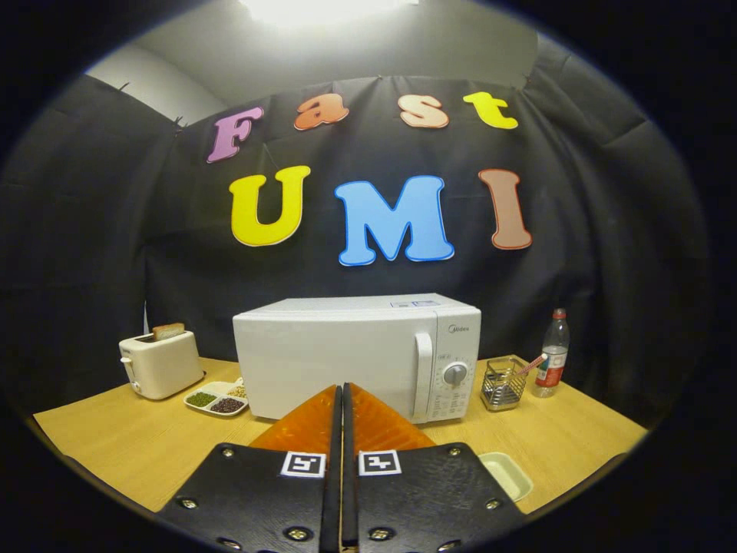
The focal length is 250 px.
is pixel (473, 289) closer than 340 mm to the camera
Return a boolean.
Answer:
false
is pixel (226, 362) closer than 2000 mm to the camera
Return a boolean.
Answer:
true
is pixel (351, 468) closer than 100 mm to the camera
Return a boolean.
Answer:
true
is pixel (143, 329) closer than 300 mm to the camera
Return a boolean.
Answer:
false
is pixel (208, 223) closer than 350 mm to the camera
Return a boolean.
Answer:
false
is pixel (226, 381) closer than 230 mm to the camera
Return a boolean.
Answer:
false
